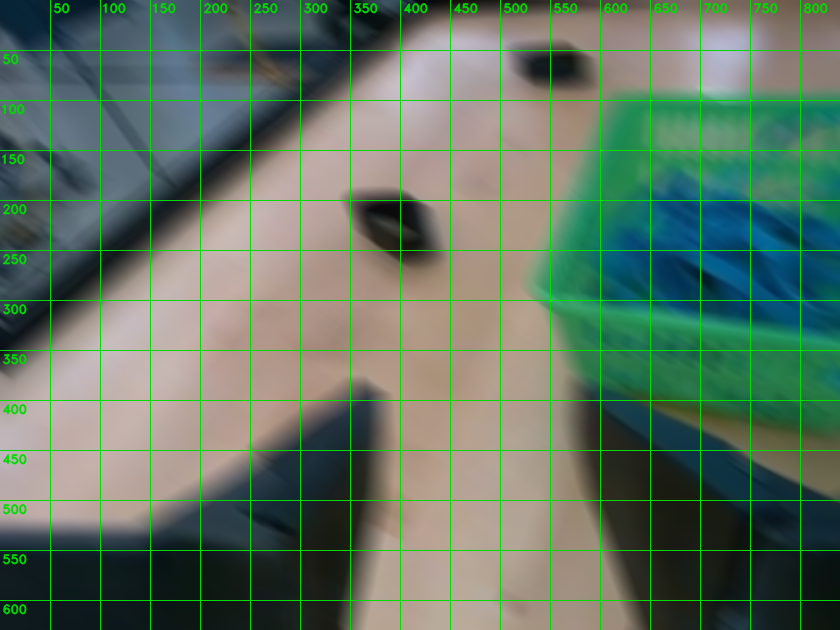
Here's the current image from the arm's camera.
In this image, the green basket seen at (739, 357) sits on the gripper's right.
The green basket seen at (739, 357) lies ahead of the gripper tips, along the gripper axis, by 63 mm.
